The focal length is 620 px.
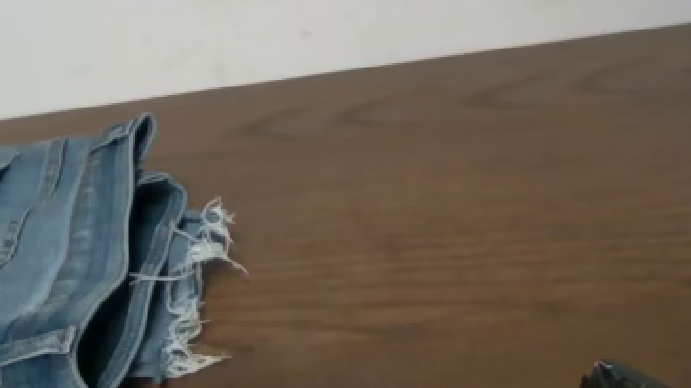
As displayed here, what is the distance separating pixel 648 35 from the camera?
621mm

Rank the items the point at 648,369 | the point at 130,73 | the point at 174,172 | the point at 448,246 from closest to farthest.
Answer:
the point at 648,369 → the point at 448,246 → the point at 174,172 → the point at 130,73

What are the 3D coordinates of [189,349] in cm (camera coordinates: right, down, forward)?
(-8.1, 8.0, 31.6)

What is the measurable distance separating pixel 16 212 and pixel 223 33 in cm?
29.2

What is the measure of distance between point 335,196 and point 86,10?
314mm

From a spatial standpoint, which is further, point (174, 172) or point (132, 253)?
point (174, 172)

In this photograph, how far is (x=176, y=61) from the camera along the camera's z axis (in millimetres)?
590

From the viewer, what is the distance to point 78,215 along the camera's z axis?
33.6 centimetres

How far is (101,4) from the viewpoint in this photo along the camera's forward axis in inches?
21.74

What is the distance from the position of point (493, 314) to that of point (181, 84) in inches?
15.76

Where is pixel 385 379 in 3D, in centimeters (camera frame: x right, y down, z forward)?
(1.9, 9.0, 30.6)

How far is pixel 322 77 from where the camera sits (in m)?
0.613

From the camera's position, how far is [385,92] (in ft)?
1.873

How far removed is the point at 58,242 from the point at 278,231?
0.140 m

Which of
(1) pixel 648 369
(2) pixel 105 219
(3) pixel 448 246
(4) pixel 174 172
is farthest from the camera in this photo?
(4) pixel 174 172

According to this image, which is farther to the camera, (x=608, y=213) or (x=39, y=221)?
(x=608, y=213)

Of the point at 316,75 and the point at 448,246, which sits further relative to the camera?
the point at 316,75

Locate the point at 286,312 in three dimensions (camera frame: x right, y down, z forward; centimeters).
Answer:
(-3.4, 6.6, 34.7)

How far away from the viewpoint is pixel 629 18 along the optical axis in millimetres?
625

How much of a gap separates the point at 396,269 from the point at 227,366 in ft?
0.375

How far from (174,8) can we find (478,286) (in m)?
0.386

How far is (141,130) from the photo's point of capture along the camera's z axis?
369 mm

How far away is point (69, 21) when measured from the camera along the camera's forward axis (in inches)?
21.92
